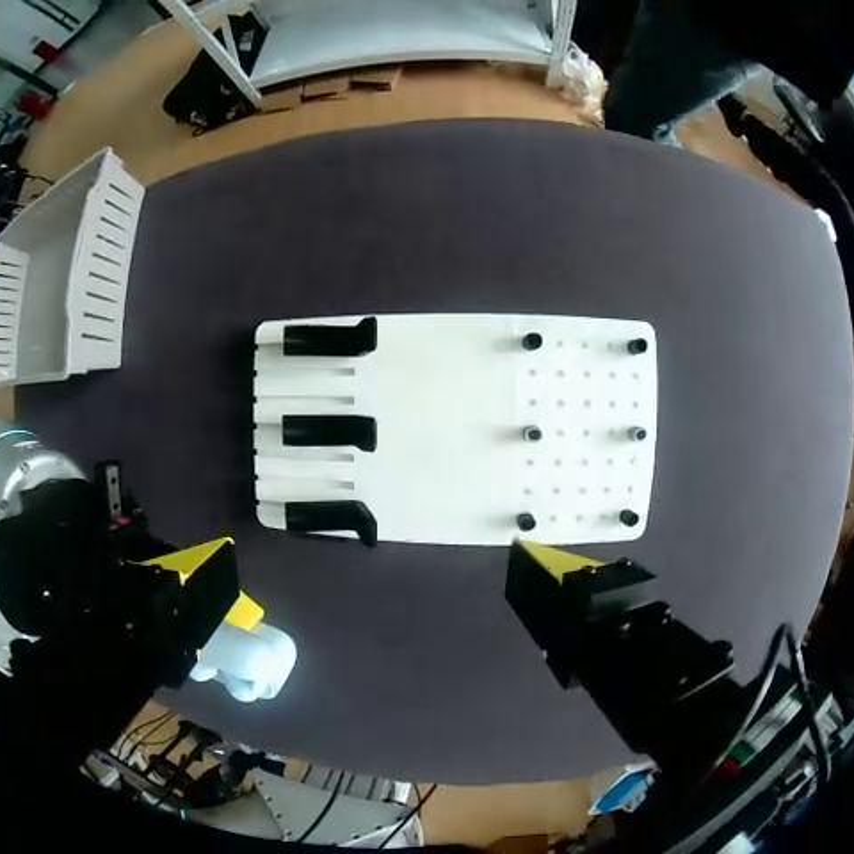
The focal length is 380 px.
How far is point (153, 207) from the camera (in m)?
0.305
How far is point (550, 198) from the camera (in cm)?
23.2
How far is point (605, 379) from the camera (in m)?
0.225
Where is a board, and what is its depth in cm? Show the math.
Pixel: (451, 429)
Edges: (455, 314), (455, 545)
Span in pixels = 545 - 314 = 231 px
True span: about 15.9 cm
Distance from the camera = focal length * true span / span in pixels = 380 * 15.9 / 231 = 26.2 cm
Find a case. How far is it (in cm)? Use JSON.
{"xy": [249, 660], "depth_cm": 11.0}
